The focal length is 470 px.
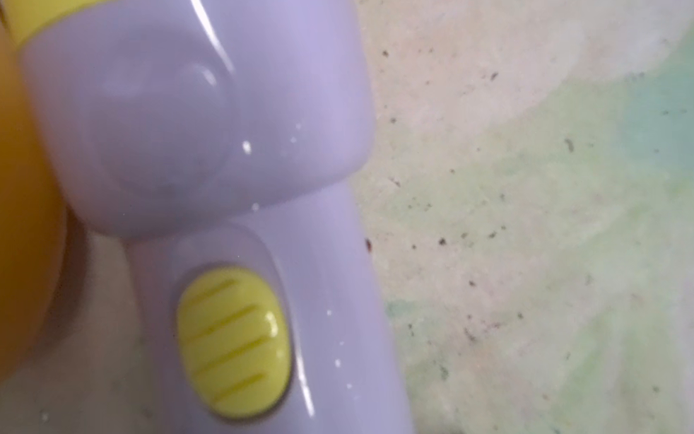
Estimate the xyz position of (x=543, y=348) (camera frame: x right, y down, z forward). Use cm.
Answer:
(3.8, 2.4, 9.5)

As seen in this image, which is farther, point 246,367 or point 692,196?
point 692,196

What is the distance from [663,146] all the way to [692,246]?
0.061 ft

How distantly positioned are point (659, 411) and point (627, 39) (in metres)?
0.07

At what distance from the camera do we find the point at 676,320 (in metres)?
0.09

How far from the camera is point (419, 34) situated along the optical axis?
0.09m

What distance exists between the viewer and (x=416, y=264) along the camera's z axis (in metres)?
0.09

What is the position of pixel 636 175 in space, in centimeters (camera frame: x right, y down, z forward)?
(5.5, -0.7, 9.1)

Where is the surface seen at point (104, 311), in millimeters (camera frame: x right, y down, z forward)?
(-49, 18, 96)

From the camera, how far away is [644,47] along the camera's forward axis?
0.09 meters

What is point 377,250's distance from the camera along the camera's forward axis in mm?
94

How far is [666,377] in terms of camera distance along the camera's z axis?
95mm

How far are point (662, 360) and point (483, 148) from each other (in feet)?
0.17

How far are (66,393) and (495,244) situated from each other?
3.60 inches

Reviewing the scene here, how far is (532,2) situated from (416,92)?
0.03m

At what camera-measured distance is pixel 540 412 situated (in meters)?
0.10

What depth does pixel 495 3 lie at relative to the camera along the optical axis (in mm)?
88

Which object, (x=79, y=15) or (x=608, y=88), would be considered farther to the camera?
(x=608, y=88)

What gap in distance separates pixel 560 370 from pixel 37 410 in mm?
107

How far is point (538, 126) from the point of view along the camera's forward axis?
9.0cm
